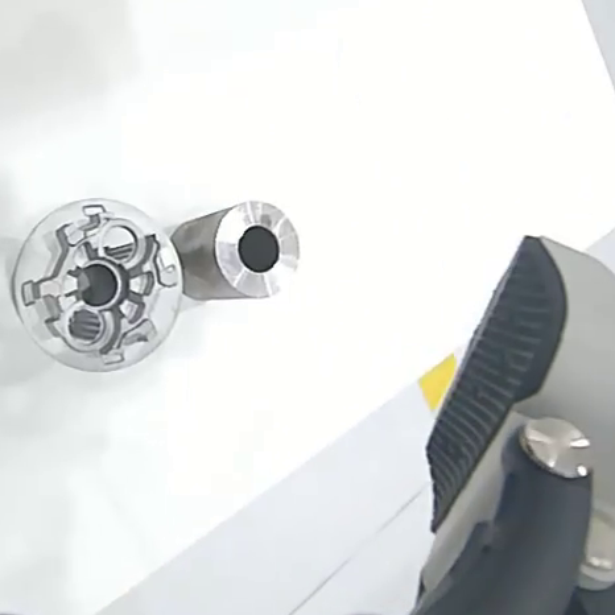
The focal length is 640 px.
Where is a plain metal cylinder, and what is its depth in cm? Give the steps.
Position in the image: (240, 250)
Edges: (228, 208), (248, 299)
Size in pixels = √((248 − 228)² + (299 − 208)²) = 93 px
Actual size ≈ 3.6 cm
Distance = focal length × actual size / size in pixels = 640 × 3.6 / 93 = 24.8 cm
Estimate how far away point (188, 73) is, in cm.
28.8
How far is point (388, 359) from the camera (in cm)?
31.9
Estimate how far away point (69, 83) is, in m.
0.27
